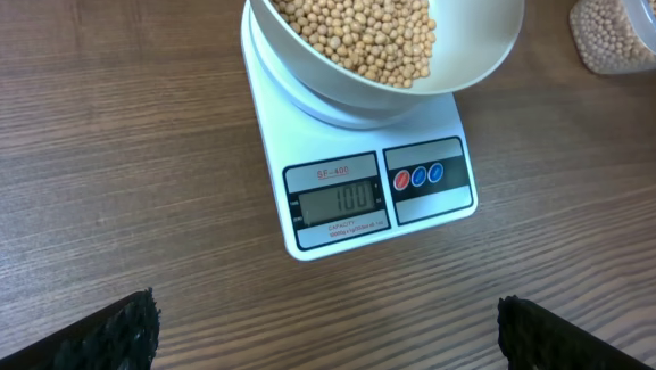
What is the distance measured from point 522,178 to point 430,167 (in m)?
0.105

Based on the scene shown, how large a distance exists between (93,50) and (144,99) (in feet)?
0.149

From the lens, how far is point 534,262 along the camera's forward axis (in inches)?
11.94

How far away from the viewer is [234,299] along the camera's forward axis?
0.237m

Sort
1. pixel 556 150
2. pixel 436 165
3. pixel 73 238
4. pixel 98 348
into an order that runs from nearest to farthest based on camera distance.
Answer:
pixel 98 348, pixel 73 238, pixel 436 165, pixel 556 150

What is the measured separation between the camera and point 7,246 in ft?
0.692

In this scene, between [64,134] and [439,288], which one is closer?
[64,134]

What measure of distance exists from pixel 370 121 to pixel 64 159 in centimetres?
19.1

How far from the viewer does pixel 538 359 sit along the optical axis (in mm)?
81

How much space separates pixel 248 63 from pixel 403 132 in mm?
118

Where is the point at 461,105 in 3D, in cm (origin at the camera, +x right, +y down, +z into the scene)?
(11.5, -6.8, 31.4)

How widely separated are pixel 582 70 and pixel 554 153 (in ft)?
0.346

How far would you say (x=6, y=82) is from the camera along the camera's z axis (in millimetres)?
226

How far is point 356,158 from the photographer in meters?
0.254

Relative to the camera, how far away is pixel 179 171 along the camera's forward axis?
0.797 feet

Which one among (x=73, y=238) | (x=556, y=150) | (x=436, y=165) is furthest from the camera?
(x=556, y=150)

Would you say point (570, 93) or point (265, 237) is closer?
point (265, 237)

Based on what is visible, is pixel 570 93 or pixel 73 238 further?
pixel 570 93

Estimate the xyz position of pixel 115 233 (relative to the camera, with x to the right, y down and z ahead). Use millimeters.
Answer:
(-129, 30, 226)

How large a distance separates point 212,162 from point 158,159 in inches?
1.30

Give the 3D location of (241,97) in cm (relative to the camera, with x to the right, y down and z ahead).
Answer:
(-6.1, -6.2, 26.3)

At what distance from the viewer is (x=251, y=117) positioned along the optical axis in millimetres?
263

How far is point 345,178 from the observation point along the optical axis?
9.86 inches
